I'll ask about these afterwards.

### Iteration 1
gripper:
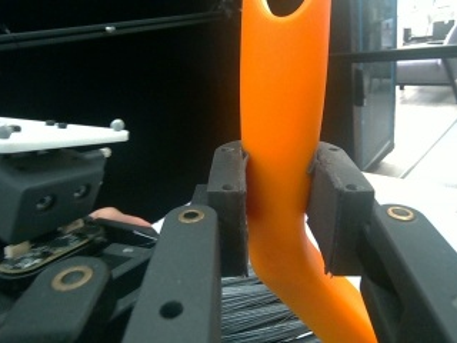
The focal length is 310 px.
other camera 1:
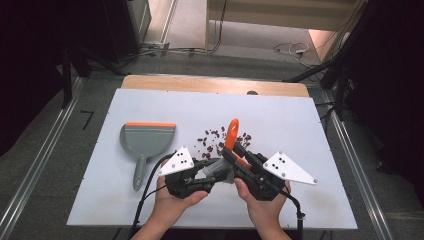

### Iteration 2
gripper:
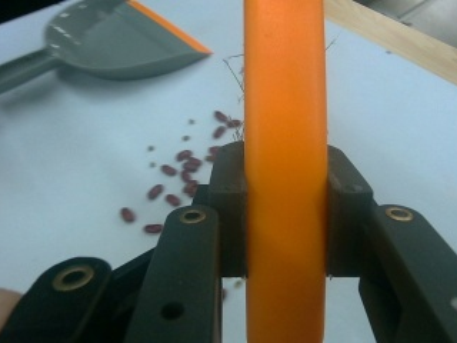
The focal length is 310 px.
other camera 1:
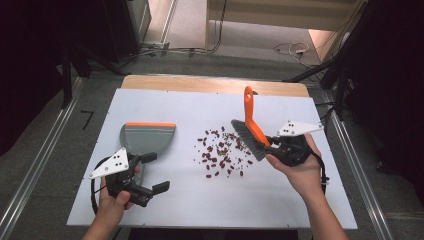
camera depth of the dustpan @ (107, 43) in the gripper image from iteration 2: 40.8 centimetres
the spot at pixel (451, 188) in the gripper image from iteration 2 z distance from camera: 26.1 centimetres
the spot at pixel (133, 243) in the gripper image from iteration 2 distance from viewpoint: 25.7 centimetres
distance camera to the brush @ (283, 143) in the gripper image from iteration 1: 9.1 centimetres
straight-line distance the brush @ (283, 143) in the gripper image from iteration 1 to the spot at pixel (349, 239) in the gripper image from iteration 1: 3.2 centimetres
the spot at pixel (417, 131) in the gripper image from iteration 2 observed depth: 29.8 centimetres
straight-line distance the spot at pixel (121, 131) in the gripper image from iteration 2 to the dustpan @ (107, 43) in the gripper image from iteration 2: 15.4 centimetres
